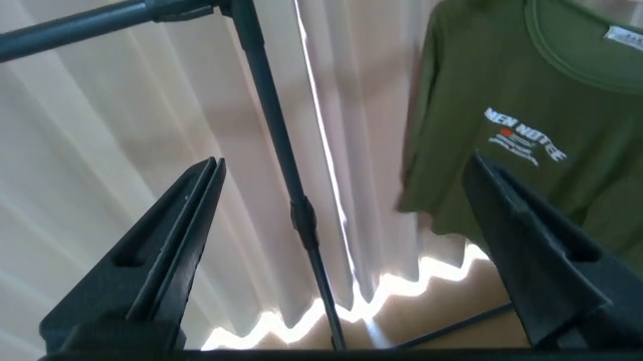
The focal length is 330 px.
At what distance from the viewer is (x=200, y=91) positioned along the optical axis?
1.733ft

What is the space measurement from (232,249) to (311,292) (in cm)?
31.0

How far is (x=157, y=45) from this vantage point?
0.477m

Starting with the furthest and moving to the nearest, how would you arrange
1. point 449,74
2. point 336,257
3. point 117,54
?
point 336,257
point 449,74
point 117,54

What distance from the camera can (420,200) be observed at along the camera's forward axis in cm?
80.7

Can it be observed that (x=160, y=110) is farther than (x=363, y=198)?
No

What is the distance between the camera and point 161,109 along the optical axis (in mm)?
536

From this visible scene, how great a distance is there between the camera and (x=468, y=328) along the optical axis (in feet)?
3.305

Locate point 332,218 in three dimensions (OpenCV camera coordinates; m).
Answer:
(0.037, 0.096, 0.790)

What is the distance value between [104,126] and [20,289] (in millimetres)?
440

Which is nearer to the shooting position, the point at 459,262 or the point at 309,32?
the point at 309,32

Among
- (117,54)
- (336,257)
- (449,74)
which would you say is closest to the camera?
(117,54)

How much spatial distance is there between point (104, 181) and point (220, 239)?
0.260 m

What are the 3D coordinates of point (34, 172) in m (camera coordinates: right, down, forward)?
(-0.474, -0.008, 0.546)

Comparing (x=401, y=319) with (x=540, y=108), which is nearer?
(x=540, y=108)

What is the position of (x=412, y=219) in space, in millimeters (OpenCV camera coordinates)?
(252, 108, 861)

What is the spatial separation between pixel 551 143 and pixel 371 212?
0.395 m

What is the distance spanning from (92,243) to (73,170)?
0.172 m

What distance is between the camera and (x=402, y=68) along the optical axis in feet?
1.981

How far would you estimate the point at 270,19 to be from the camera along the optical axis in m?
0.499

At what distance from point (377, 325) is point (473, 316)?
0.306m

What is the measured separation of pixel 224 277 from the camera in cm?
82.2

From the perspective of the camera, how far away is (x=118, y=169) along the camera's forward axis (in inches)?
22.88
